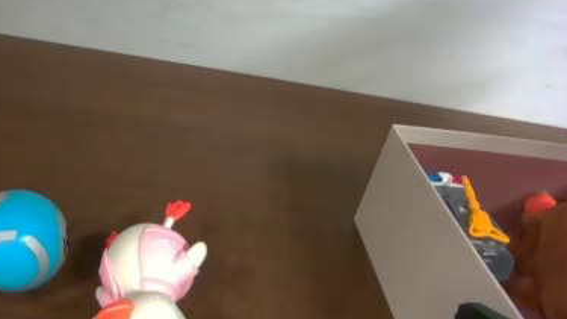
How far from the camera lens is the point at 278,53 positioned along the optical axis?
0.618m

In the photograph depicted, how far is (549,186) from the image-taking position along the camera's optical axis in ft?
1.386

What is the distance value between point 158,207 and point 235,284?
92mm

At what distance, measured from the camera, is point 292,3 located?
0.586 metres

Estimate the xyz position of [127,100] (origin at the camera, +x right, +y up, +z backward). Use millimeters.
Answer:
(-165, 62, -501)

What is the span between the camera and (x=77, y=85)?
0.503 metres

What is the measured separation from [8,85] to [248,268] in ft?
1.065

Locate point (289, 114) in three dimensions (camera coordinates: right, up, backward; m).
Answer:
(0.005, 0.051, -0.555)

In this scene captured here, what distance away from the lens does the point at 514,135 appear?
644 millimetres

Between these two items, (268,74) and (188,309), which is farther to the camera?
(268,74)

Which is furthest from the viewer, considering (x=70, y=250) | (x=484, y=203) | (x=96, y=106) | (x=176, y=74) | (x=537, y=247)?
(x=176, y=74)

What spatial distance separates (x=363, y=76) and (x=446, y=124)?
0.116m

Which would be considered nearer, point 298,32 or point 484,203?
point 484,203

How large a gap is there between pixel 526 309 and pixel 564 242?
55mm

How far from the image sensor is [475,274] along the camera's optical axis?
0.844 feet

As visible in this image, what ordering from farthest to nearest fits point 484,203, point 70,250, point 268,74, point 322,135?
1. point 268,74
2. point 322,135
3. point 484,203
4. point 70,250

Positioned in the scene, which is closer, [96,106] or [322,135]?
[96,106]

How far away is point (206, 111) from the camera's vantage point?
1.707 feet

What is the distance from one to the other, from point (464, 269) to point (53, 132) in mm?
350

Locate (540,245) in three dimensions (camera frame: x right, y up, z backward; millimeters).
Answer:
(181, -61, -374)

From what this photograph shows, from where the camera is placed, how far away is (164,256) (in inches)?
10.63

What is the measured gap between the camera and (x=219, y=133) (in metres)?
0.488

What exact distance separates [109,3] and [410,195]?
42.8 centimetres
